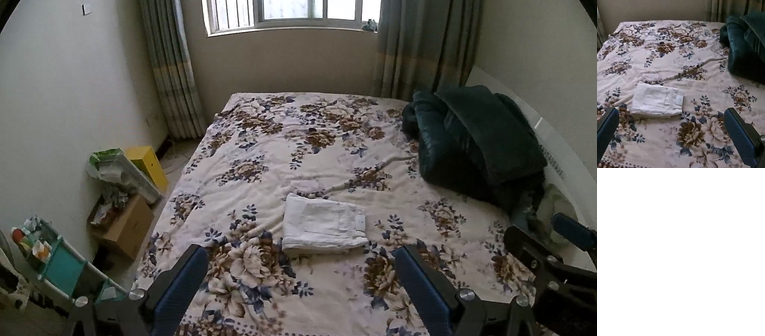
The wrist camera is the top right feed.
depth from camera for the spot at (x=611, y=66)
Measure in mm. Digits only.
974
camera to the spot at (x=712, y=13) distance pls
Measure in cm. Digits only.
149.4
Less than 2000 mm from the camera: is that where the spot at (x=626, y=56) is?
yes
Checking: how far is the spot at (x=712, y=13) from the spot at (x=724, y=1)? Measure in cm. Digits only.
21.6
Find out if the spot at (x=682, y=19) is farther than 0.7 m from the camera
yes
